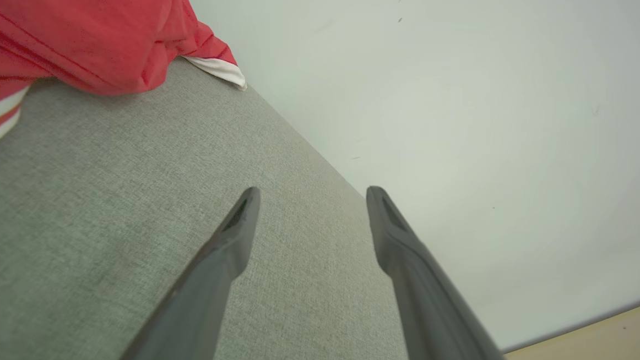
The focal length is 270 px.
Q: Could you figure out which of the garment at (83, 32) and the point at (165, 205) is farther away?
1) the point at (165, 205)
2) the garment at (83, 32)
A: 1)
